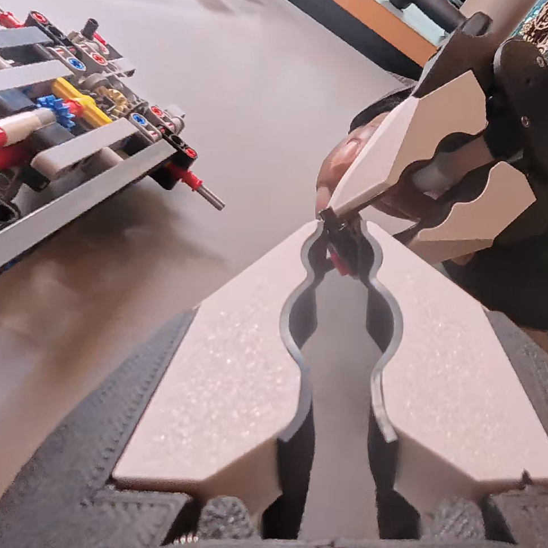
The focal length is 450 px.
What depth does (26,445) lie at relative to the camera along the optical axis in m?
0.151

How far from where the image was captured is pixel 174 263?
224 millimetres

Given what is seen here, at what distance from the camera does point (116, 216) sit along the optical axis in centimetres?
22.8

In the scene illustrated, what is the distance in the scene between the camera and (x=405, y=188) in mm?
239

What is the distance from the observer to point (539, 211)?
194 mm

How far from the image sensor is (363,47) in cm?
64.0

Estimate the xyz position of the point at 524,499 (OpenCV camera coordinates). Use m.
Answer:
(0.035, 0.031, 0.058)

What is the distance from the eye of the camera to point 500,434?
66 mm

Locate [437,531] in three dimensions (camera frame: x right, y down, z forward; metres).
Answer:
(0.021, 0.033, 0.056)

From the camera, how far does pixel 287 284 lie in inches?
4.10

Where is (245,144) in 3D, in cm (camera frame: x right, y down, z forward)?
(-1.7, -9.2, 32.5)

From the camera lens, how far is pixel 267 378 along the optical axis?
3.20 inches
